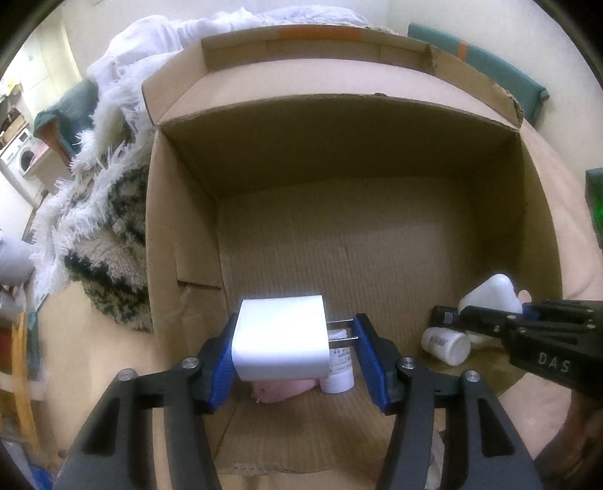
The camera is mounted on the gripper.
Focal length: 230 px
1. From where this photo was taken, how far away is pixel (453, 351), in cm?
13.8 centimetres or so.
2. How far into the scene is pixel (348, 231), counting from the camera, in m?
0.197 metres, roughly.
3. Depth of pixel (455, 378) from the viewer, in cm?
Somewhere near 6.5 centimetres.
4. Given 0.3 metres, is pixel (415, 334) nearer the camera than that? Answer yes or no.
yes
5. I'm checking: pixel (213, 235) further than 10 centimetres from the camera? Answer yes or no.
yes
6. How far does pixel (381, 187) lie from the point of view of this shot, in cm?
Close to 20.4 centimetres.
